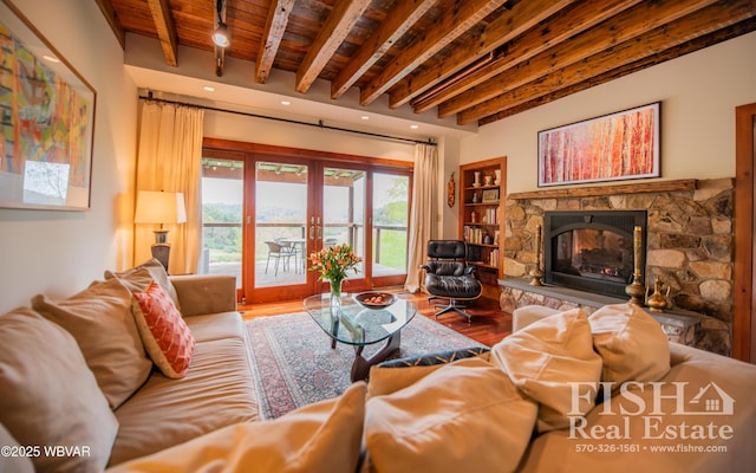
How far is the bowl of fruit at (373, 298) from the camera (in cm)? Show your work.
Endpoints: (355, 299), (396, 299)
Physical size ≈ 36.6 cm
Apparent size = 396 - 355 = 41 px
Focal length ≈ 300 px
Depth = focal length * physical size / apparent size = 300 * 36.6 / 41 = 267.8 cm
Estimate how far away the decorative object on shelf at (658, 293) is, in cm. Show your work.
Endpoints: (657, 277), (657, 312)
Physical size ≈ 29.8 cm
Apparent size = 312 - 277 = 35 px
Depth = focal length * physical size / apparent size = 300 * 29.8 / 35 = 255.4 cm
